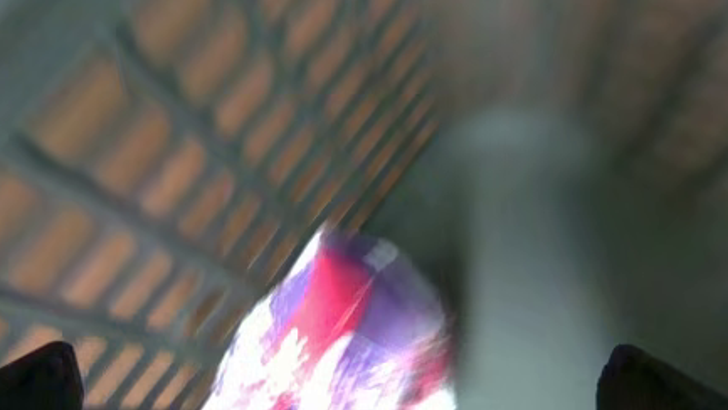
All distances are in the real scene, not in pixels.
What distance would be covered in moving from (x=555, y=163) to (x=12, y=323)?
0.28 metres

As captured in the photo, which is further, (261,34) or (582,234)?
(582,234)

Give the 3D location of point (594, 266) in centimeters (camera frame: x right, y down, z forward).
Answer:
(12.5, 3.3, 30.7)

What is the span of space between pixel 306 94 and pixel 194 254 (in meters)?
0.07

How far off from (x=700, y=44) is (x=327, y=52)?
154mm

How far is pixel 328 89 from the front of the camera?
0.22m

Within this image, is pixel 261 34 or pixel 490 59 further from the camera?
pixel 490 59

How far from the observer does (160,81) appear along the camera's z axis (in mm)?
148

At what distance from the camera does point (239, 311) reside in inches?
10.03

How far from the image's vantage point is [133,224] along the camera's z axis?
0.552ft

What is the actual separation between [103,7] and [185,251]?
0.316 ft

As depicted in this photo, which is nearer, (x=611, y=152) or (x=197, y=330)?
(x=197, y=330)

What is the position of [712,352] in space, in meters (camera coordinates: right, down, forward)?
(0.174, 0.074, 0.285)

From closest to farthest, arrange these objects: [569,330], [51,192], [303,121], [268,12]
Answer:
1. [51,192]
2. [268,12]
3. [303,121]
4. [569,330]

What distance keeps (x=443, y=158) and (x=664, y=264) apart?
0.13 metres

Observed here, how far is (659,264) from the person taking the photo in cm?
30.1

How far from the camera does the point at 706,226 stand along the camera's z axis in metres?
0.30

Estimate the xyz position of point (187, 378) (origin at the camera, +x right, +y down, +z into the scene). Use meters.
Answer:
(-0.080, 0.079, 0.245)

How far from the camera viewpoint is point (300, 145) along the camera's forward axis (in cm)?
22.1

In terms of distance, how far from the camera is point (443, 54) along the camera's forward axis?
280 millimetres

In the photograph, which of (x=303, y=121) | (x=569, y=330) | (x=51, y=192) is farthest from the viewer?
(x=569, y=330)

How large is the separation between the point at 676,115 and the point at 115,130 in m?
0.26

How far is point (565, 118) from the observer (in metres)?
0.32
